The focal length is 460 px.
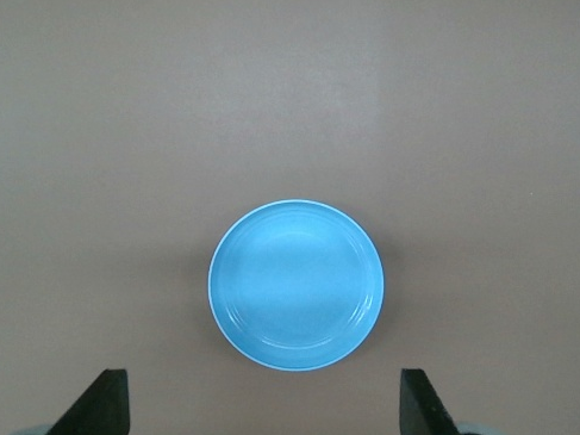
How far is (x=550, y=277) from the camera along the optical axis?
543mm

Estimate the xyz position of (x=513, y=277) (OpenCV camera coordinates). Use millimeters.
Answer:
(265, 70, 543)

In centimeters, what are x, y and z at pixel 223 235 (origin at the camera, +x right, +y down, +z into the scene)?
(-7.7, 2.0, 53.9)

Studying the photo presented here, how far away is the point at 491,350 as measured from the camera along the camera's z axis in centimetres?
55.5

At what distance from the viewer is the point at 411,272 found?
1.782ft

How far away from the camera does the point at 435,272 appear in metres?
0.543

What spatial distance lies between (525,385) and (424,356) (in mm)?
131

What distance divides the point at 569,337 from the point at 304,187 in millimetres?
368

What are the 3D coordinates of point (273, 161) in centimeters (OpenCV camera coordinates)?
(-1.9, -6.4, 52.7)

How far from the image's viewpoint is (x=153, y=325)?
55.3cm

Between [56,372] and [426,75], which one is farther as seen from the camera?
[56,372]

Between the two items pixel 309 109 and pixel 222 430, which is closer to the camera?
pixel 309 109

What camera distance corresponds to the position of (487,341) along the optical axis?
55.4cm

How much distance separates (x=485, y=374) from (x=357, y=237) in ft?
0.770

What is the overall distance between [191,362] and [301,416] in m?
0.149

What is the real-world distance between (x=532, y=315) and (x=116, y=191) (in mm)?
513

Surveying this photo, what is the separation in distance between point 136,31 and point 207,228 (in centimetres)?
23.4

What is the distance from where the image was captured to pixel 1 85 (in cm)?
51.7

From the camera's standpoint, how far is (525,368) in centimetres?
55.8

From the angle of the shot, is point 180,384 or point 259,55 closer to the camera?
point 259,55

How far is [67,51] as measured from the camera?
512 millimetres
